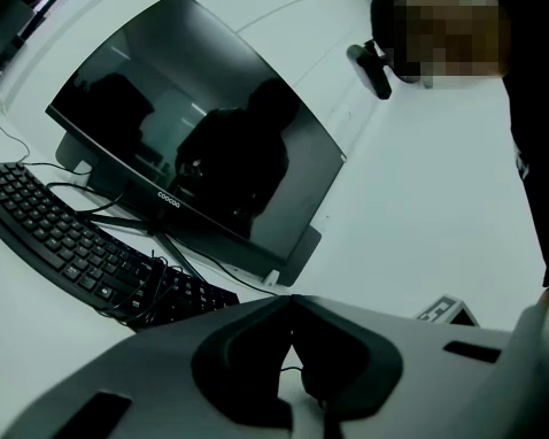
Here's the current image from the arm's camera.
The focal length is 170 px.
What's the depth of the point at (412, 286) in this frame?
Roughly 22.1 in from the viewpoint.

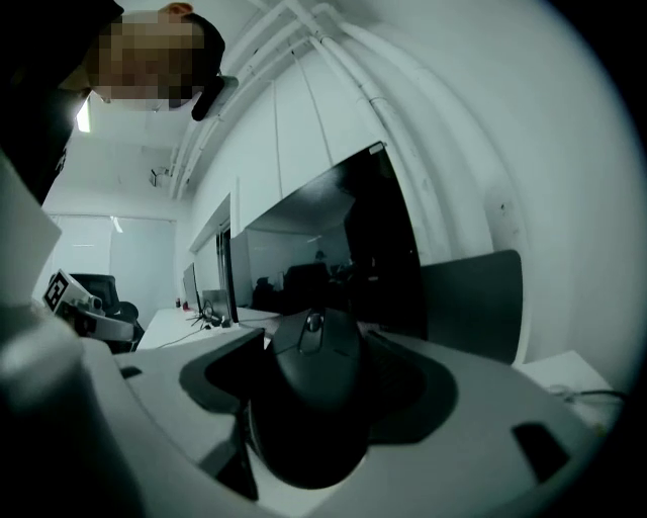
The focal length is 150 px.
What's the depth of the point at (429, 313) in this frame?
Roughly 9.8 in from the viewpoint.

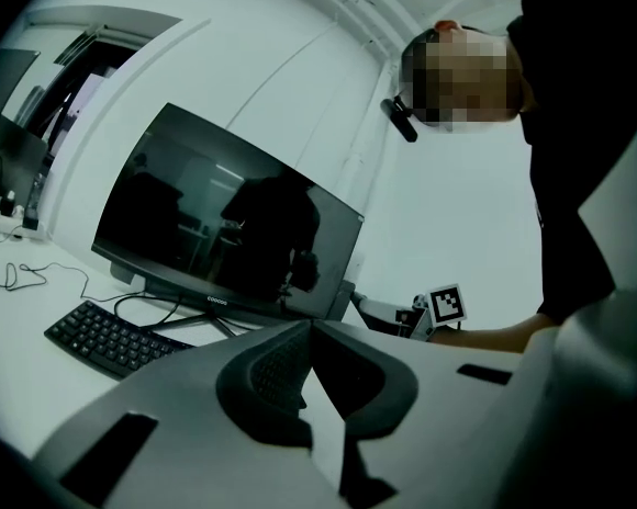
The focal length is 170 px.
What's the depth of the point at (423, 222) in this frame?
Roughly 33.0 in from the viewpoint.

